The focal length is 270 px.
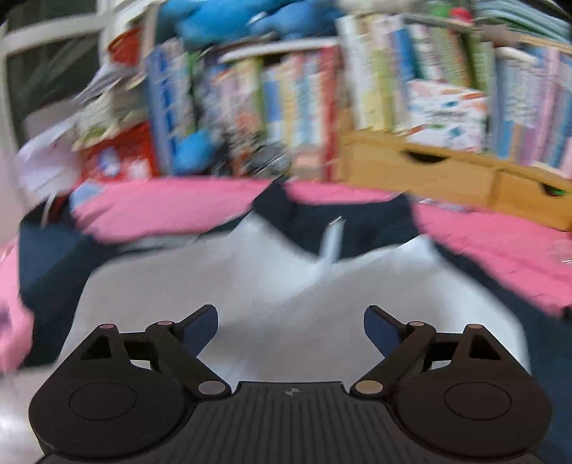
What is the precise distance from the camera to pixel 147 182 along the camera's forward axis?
1.597 ft

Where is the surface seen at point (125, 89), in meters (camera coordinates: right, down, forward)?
(-0.334, -0.315, 0.391)

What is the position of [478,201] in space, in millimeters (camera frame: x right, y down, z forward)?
(283, -67, 330)

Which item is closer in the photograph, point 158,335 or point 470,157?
point 158,335

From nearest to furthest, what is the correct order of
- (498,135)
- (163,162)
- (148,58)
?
(498,135), (148,58), (163,162)

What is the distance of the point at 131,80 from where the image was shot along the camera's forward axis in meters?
0.388

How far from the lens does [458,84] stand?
302 millimetres

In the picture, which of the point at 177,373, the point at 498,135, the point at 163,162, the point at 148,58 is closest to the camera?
the point at 177,373

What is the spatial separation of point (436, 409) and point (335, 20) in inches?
19.16

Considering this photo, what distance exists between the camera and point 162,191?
45.1 centimetres

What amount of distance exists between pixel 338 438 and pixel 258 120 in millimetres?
473

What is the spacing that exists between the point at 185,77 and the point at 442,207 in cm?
48.0

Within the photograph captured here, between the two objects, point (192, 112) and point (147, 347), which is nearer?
point (147, 347)

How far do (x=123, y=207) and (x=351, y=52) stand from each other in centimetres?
47.5

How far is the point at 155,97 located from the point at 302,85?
11.00 inches

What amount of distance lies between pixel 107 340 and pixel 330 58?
40.5 centimetres

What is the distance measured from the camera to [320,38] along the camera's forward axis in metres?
0.305

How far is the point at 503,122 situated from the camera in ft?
0.897

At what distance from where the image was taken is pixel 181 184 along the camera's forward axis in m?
0.459

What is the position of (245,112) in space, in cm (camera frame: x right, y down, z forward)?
(-8.2, -23.4, 42.3)

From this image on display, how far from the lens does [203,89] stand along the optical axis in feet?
1.320

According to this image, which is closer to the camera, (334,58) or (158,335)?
(158,335)

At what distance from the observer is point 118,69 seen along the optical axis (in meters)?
0.360
